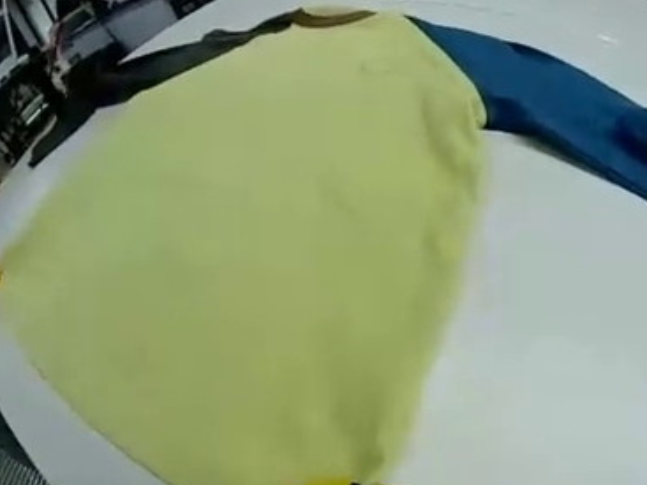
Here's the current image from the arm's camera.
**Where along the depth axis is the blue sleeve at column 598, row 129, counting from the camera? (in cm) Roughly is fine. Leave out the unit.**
19

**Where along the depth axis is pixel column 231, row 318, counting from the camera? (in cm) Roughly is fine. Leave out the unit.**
16

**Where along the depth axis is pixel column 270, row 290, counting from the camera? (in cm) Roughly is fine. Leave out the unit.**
16

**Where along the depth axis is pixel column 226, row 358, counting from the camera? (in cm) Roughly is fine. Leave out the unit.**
15

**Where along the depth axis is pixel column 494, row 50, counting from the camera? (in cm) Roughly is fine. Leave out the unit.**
25

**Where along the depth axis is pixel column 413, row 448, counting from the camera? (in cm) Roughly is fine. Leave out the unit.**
11

